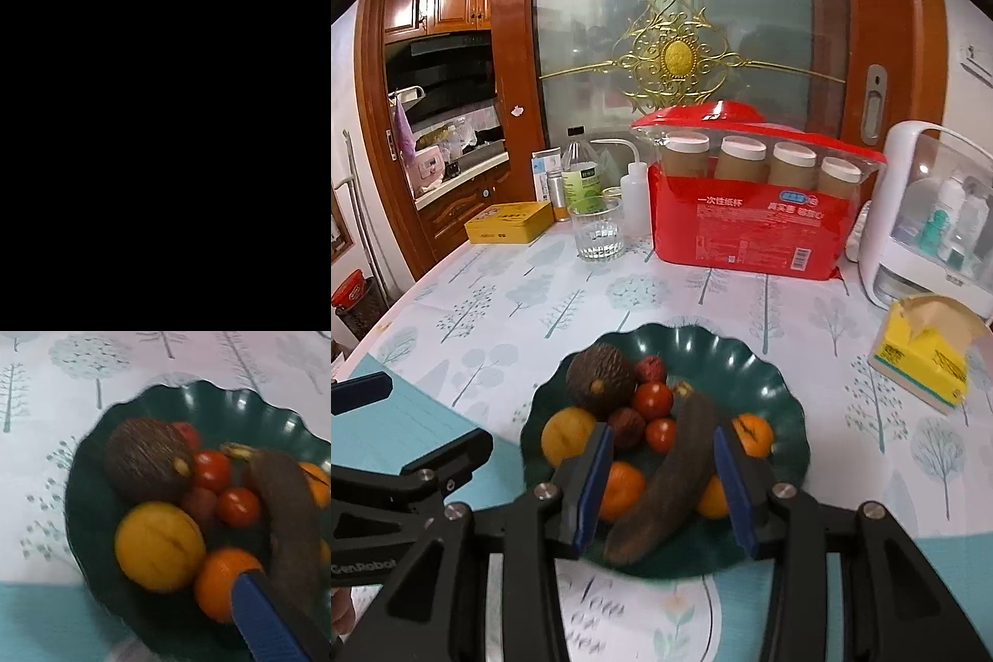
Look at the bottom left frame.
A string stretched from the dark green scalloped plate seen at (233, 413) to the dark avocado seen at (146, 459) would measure 0.137 m.
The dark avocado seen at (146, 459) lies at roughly 0.226 m from the camera.
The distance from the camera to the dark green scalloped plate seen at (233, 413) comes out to 0.331 m.
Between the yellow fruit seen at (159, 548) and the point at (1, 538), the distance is 0.114 m.
